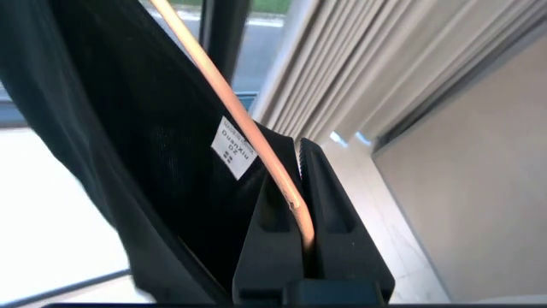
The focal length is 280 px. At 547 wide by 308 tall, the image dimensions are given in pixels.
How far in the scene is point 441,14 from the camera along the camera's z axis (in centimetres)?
111.4

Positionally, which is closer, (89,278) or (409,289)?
(89,278)

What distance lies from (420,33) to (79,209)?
61.03 inches

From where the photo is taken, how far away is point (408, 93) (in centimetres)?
142.3

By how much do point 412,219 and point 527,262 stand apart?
496 millimetres

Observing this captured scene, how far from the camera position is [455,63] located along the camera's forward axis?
1.251 meters

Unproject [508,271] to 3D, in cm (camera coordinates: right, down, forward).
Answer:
(97.3, 48.4, 112.7)

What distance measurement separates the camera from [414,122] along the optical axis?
148.0 centimetres

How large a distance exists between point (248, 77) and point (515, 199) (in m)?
1.254

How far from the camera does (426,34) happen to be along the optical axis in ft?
3.864

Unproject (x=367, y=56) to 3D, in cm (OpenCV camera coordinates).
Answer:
(37.5, -38.8, 108.8)

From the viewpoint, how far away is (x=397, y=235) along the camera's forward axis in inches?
58.48

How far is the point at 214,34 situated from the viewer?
3.305 feet

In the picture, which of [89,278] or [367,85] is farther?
[367,85]

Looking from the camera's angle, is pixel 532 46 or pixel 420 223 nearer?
pixel 532 46

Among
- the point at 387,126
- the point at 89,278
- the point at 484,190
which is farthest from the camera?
the point at 387,126

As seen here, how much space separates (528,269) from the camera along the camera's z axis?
3.508 feet

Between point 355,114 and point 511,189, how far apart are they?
2.430 ft

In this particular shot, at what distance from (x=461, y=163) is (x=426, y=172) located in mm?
176

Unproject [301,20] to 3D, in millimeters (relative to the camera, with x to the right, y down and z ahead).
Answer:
(90, -429, 879)

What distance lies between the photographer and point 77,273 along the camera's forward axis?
0.935m

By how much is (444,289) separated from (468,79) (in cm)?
103.8

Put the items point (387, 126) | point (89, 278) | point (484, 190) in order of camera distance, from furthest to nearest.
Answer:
point (387, 126) → point (484, 190) → point (89, 278)
